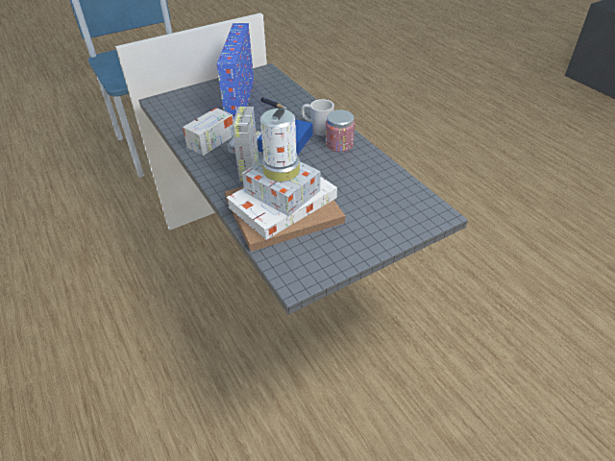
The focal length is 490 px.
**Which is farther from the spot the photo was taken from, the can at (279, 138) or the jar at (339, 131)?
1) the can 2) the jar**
2

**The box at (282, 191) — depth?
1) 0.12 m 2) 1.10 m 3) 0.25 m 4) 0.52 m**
2

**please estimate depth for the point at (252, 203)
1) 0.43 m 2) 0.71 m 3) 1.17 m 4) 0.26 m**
3

